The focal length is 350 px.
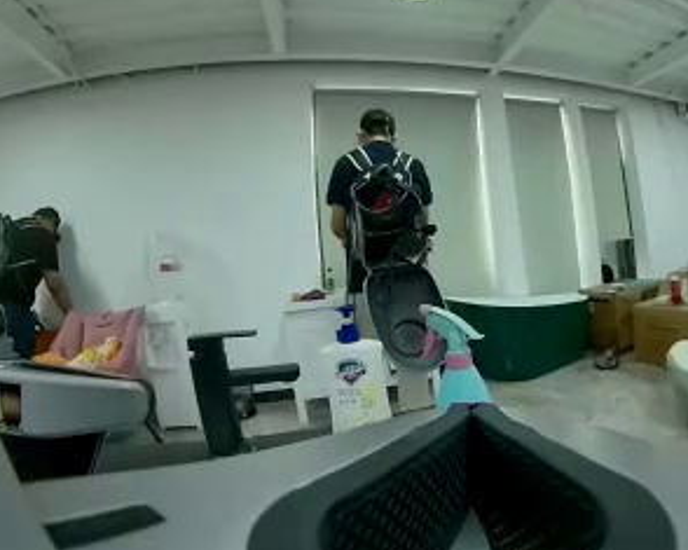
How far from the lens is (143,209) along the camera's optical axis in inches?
111.73

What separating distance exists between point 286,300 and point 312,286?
22.8cm

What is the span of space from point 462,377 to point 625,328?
2.736 m

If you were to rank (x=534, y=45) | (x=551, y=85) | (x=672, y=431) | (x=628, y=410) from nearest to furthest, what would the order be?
(x=672, y=431)
(x=628, y=410)
(x=534, y=45)
(x=551, y=85)

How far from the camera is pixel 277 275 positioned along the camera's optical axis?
2.922 meters

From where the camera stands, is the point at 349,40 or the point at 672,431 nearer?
the point at 672,431

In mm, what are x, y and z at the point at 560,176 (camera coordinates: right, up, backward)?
(2135, 988, -3000)

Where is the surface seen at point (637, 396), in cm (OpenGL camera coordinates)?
(169.8, -82.3, -161.9)

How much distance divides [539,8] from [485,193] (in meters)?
1.662

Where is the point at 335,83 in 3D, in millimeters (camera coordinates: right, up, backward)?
(-150, 1640, -2890)

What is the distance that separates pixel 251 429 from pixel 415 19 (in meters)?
3.300

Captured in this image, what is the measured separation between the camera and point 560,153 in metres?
2.991

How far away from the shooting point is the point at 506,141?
2.902 meters

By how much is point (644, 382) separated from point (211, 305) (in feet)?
10.474

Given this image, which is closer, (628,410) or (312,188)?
(628,410)

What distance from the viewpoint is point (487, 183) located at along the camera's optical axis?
2.959 m

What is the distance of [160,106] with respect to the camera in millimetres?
2820

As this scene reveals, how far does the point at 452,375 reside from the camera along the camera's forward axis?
38.7 centimetres

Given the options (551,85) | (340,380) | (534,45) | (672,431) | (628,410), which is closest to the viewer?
(340,380)

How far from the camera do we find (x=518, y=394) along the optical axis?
2196 millimetres

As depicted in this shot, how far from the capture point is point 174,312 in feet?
8.318

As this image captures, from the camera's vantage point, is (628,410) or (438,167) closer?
(628,410)

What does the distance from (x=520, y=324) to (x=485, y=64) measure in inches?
91.55
